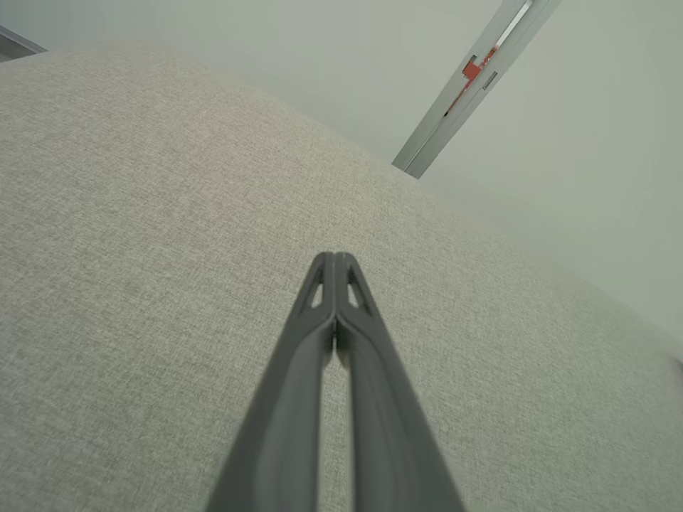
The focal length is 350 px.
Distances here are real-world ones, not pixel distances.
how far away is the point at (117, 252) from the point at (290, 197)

0.135m

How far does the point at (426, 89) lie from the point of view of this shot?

0.667m

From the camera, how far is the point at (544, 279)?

0.418m

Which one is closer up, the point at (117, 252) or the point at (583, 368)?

The point at (117, 252)

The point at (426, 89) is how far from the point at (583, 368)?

0.549m

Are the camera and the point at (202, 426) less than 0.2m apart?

Yes

